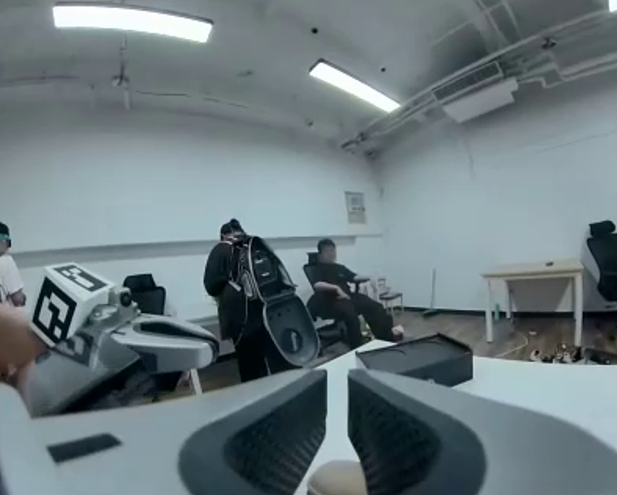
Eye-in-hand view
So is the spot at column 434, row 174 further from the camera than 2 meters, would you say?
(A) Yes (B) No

(A) Yes

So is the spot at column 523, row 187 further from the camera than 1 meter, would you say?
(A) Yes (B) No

(A) Yes

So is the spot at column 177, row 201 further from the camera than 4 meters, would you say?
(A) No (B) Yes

(A) No

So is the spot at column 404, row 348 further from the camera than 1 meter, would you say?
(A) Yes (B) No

(B) No

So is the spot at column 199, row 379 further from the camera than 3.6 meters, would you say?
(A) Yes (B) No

(B) No

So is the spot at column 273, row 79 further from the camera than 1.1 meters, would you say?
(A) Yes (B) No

(A) Yes

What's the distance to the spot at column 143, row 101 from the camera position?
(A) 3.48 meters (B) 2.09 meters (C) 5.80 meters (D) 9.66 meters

(B) 2.09 meters

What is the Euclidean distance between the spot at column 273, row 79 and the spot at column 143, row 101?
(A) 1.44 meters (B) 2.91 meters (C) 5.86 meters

(A) 1.44 meters

